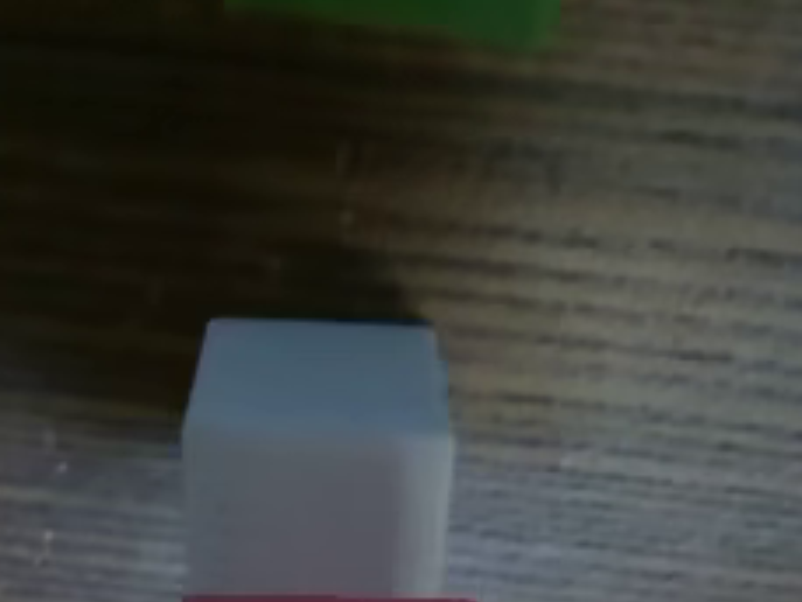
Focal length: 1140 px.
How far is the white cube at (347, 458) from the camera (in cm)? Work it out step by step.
Physical size ~ 2.5 cm
Endpoints: (183, 458), (453, 458)
Size in pixels = 453 - 183 = 270 px
Depth = focal length * physical size / size in pixels = 1140 * 2.5 / 270 = 10.6 cm
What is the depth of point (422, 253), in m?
0.124
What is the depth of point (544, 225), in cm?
12.3
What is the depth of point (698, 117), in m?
0.117
